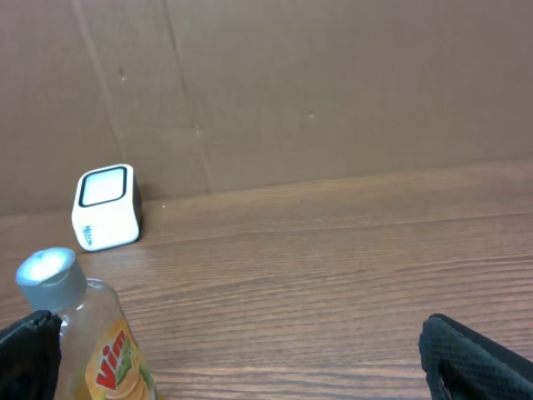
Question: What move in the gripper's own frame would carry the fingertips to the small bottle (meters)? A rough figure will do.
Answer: Left by 0.09 m, down by 0.11 m and forward by 0.08 m.

